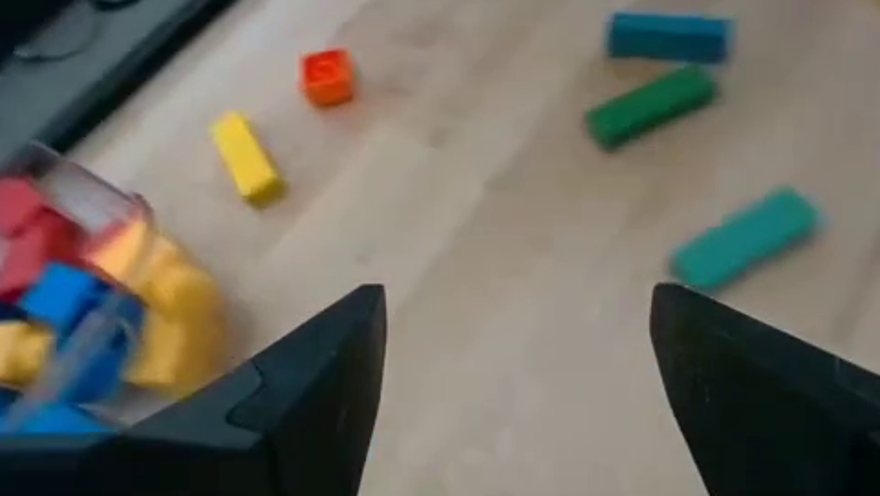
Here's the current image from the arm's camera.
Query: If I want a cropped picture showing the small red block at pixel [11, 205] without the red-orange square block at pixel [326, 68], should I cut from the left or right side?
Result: right
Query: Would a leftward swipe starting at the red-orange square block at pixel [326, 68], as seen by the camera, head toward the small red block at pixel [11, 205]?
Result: yes
